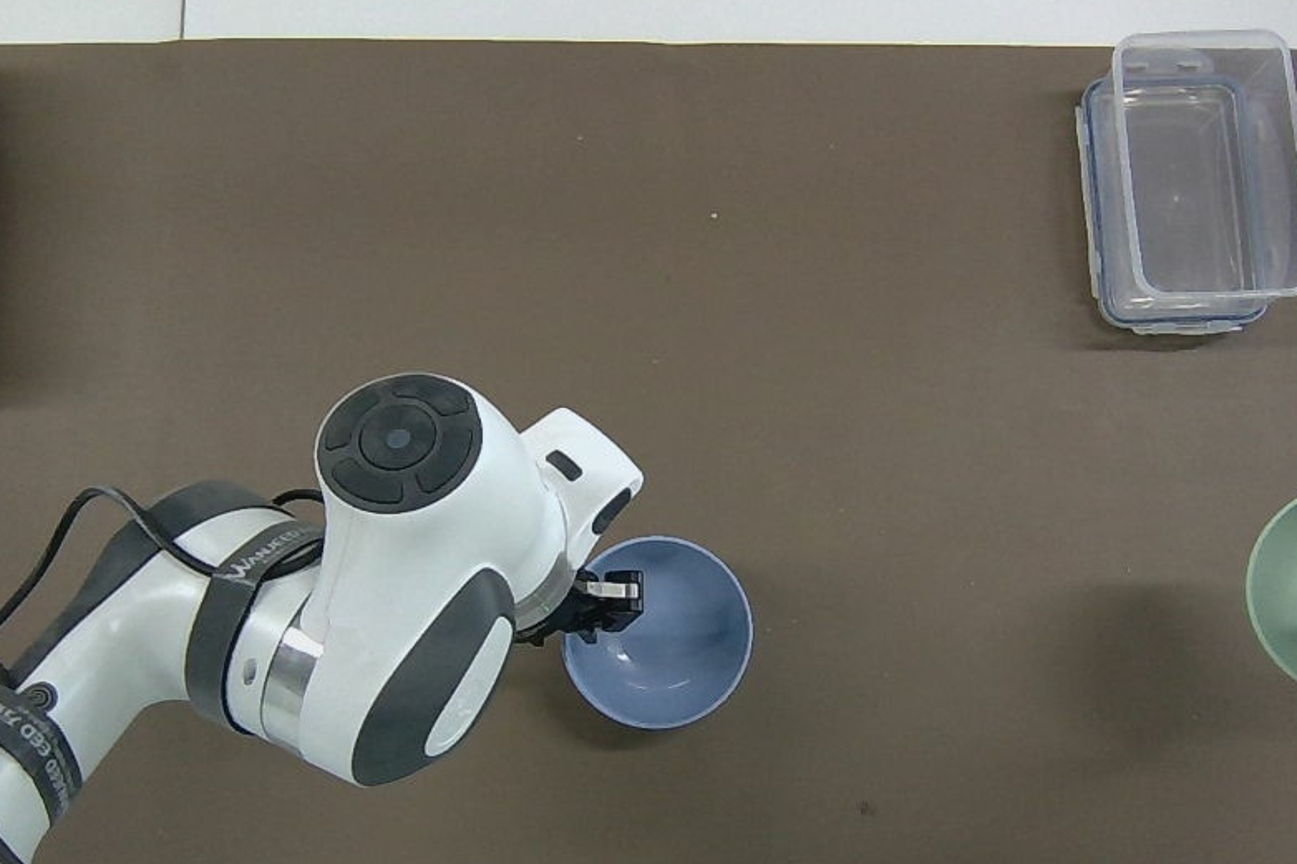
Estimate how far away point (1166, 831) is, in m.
0.835
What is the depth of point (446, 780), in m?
0.839
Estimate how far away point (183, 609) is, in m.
0.489
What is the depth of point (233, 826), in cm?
83.6
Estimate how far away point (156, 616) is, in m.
0.489
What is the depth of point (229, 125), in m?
0.890
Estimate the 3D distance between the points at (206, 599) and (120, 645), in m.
0.040
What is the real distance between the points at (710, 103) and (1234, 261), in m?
0.424
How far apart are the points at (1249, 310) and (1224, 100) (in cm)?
16.9
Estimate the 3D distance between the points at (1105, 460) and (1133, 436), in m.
0.029
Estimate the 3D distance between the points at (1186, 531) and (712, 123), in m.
0.480
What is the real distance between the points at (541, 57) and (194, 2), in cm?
28.4
